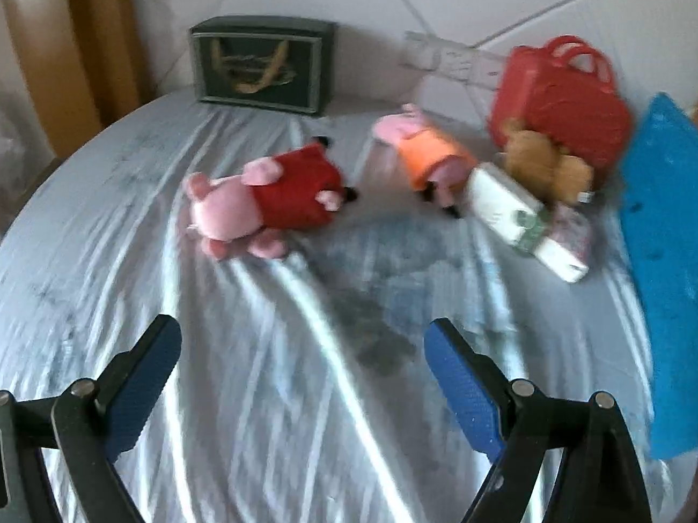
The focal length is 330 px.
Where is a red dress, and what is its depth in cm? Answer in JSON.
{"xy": [287, 203], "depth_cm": 36.9}
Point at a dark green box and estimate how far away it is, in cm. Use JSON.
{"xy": [275, 62], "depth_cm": 53.8}
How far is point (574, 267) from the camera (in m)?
0.349
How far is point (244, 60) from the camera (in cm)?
55.3
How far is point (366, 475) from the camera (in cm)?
23.0
